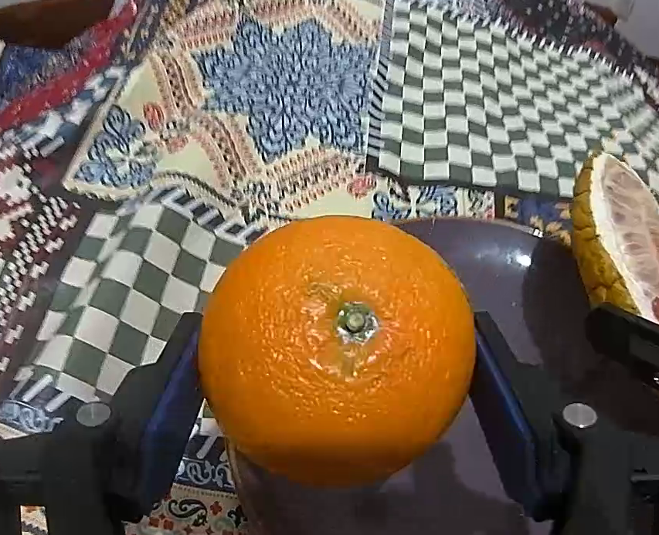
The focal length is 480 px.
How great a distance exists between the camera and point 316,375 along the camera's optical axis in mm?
88

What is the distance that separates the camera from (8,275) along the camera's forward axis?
0.599ft

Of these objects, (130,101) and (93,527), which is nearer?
(93,527)

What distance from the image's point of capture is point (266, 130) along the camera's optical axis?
0.889ft

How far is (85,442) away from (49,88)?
40.1 cm

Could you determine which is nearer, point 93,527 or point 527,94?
point 93,527

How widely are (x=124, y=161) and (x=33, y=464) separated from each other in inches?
8.33

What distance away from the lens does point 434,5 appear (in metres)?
0.358

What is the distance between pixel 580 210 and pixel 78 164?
0.248 metres

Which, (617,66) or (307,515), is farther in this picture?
(617,66)

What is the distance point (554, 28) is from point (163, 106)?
1.218 feet

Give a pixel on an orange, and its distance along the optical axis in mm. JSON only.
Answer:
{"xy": [335, 349], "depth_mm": 90}

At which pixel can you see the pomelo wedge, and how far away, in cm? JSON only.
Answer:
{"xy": [638, 242], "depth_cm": 15.0}

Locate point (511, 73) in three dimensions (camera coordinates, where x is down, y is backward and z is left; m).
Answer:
(-0.151, -0.336, -0.145)

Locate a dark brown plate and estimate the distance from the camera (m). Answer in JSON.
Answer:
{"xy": [501, 259], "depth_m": 0.221}

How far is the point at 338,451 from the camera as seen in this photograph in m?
0.089

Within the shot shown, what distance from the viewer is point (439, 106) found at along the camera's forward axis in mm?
303

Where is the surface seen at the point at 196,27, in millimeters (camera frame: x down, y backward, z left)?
(-159, -281, 91)

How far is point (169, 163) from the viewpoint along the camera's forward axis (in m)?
0.228

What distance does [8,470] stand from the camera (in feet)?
0.207
